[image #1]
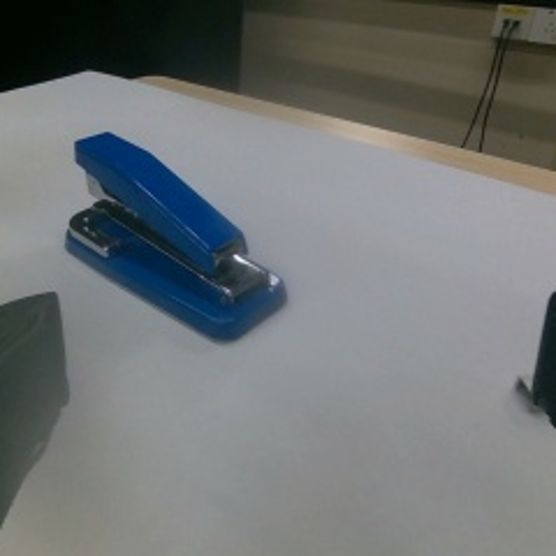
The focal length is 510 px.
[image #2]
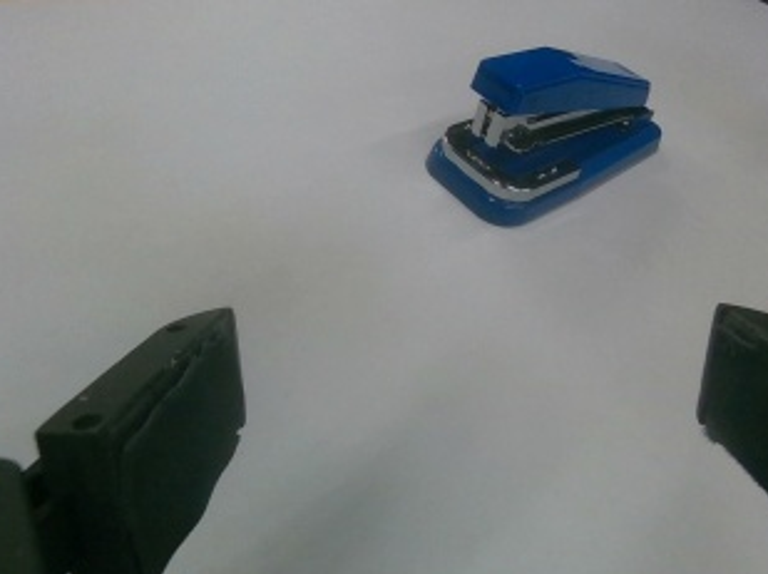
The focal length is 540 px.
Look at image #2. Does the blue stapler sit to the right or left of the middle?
right

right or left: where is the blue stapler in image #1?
left

